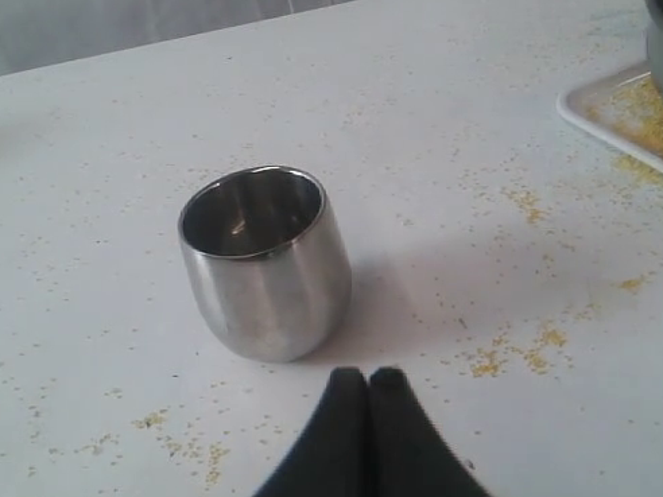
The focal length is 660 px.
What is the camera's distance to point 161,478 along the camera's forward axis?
0.286m

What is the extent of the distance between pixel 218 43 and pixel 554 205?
1.322 feet

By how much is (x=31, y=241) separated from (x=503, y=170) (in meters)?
0.303

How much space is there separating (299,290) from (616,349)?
0.144 metres

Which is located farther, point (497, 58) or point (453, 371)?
point (497, 58)

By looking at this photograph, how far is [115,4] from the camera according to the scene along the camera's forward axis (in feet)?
2.416

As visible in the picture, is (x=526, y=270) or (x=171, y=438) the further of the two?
(x=526, y=270)

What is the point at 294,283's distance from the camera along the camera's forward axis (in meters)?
0.280

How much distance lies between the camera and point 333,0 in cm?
75.8

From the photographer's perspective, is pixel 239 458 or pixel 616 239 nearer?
pixel 239 458

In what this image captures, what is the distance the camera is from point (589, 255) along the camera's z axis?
1.128ft

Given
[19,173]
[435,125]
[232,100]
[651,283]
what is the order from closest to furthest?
1. [651,283]
2. [435,125]
3. [19,173]
4. [232,100]

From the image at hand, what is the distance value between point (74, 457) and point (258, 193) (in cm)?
14.3

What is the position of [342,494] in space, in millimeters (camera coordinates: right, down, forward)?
(1, 29, 78)

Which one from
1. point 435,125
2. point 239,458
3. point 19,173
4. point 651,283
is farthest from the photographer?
point 19,173

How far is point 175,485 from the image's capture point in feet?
0.924

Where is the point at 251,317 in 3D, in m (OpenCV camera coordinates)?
(-0.034, 0.030, 0.287)

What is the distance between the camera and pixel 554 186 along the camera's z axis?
39.2 cm

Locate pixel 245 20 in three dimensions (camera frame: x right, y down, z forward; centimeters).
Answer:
(-9.7, -26.0, 76.1)

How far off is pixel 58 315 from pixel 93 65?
0.368 m

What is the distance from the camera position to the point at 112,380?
1.089 ft

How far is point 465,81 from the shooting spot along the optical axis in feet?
1.680

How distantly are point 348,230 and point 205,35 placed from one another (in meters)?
0.379
